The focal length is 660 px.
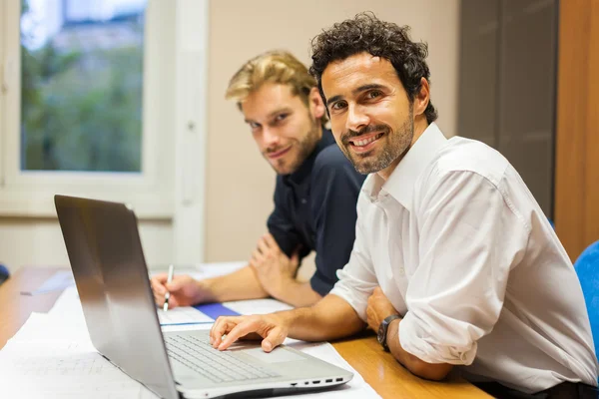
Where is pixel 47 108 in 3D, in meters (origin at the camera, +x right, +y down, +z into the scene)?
(-1.21, -0.44, 3.17)

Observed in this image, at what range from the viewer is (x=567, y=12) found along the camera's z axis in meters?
2.11

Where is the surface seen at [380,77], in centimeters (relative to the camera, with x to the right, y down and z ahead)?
(14, -22, 117)

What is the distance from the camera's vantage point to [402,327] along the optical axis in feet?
3.39

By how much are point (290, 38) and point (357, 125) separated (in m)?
1.94

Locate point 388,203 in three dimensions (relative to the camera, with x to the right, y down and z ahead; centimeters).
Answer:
(16, 1, 119)

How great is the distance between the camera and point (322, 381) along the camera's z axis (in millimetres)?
907

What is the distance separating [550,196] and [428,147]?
1206 millimetres

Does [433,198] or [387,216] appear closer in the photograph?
[433,198]

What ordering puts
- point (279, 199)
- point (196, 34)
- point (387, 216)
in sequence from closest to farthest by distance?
point (387, 216) < point (279, 199) < point (196, 34)

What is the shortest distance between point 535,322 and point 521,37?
5.54 feet

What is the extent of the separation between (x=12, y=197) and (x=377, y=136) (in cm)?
238

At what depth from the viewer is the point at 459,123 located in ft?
10.2

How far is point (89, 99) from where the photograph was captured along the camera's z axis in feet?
10.5

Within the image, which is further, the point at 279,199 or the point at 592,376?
the point at 279,199

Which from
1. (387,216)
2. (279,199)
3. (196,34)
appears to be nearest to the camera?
(387,216)

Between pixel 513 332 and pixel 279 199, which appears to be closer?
pixel 513 332

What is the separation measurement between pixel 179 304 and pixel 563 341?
35.4 inches

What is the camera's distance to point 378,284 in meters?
1.33

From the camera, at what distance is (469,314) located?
3.15ft

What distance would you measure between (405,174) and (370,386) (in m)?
0.39

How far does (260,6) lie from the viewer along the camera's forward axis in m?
2.99

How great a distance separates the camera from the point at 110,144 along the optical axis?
127 inches
